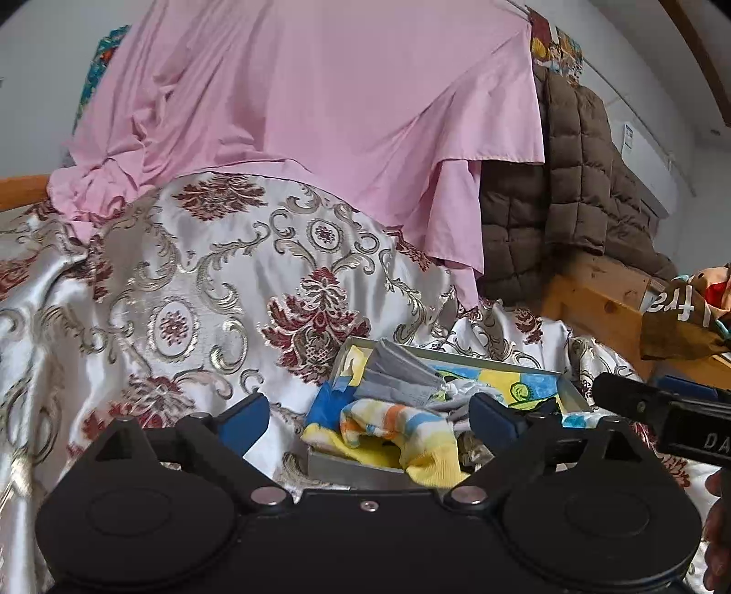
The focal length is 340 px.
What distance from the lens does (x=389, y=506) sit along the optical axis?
2.21 inches

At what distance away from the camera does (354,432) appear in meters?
0.31

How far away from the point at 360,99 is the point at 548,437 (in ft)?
3.22

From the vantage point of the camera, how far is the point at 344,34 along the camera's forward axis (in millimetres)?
739

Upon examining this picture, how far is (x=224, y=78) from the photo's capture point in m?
0.70

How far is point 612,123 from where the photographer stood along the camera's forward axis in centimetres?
113.2

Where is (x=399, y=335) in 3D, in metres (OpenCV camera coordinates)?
(0.047, 0.031, 0.529)

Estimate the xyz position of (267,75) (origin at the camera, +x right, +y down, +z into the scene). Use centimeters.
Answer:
(-27.0, -63.0, 70.6)

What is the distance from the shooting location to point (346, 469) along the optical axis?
0.27 meters

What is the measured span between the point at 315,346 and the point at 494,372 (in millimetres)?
271

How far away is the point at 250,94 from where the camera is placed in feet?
2.36

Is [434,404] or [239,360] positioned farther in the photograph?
[239,360]

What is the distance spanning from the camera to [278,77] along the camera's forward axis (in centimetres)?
71.7

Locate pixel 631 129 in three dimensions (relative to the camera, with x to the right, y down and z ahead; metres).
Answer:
(1.231, -0.874, 1.069)

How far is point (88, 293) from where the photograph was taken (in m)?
0.29

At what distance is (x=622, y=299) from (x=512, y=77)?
1.957ft

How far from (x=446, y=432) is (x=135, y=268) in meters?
0.42

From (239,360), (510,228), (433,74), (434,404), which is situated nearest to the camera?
(434,404)

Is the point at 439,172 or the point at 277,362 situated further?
the point at 439,172

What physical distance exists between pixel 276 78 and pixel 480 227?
2.129 ft

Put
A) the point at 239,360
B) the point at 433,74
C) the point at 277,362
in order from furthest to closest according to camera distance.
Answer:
the point at 433,74 > the point at 277,362 > the point at 239,360

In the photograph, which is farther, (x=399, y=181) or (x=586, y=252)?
(x=399, y=181)

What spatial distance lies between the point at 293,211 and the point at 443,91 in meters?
0.70
